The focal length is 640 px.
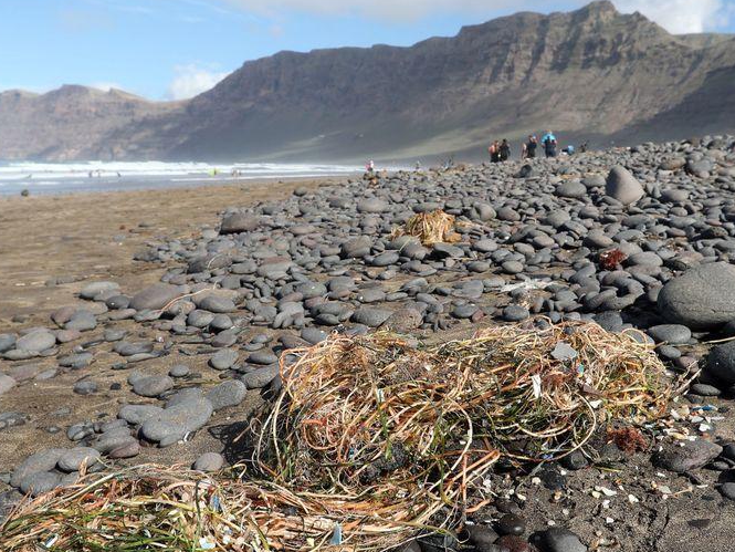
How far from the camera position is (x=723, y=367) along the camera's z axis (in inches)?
127

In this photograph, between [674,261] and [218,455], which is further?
[674,261]

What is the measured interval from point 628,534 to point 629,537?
0.01 meters

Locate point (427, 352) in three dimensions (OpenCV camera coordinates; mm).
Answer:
(317, 390, 3265)

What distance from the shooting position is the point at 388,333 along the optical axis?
3.38 meters

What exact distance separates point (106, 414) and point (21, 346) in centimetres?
162

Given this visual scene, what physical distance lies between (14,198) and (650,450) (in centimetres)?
2055

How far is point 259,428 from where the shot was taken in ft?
11.1

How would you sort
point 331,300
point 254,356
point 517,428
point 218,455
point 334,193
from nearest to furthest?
1. point 517,428
2. point 218,455
3. point 254,356
4. point 331,300
5. point 334,193

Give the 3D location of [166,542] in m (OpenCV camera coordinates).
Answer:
(-0.63, 0.85, 2.17)

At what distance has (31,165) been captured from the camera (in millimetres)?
47961

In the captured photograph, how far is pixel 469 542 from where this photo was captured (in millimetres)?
2398

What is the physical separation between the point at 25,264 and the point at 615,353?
25.4 ft

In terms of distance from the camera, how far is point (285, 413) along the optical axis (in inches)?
120

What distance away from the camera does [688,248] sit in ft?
19.5

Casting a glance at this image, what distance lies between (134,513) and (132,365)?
2.54 m

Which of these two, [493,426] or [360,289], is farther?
[360,289]

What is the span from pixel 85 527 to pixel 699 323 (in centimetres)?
355

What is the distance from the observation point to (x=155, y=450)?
3.46 metres

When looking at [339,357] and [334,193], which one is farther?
[334,193]

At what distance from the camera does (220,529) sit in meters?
2.20

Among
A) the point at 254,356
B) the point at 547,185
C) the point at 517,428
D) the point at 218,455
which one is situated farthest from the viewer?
the point at 547,185

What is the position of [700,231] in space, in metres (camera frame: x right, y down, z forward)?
(3.55, -0.47, 6.38)
